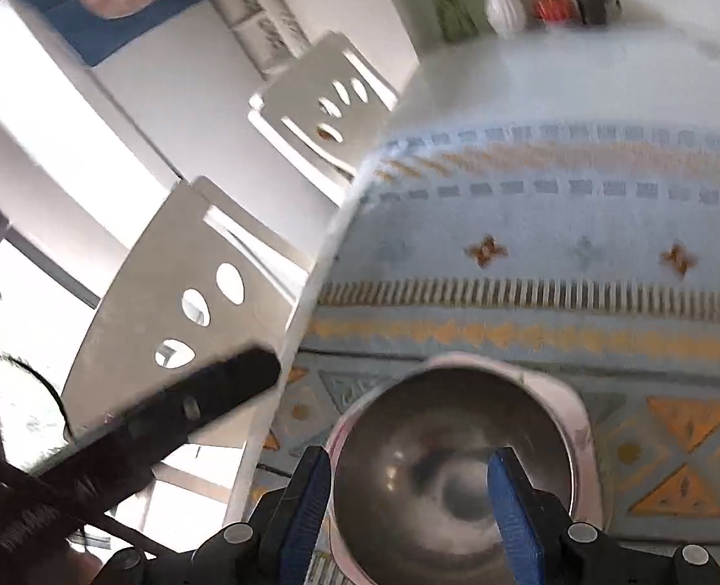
Q1. Tell me the distance from the viewpoint to the surface at column 285, row 96.
A1. 23.5 in

Q2. Which has the larger distance to the camera, the surface at column 533, row 507 or the surface at column 703, row 328?
A2. The surface at column 703, row 328

Q3. Which one is less deep in the scene, the surface at column 704, row 580 or the surface at column 639, row 407?
A3. The surface at column 704, row 580

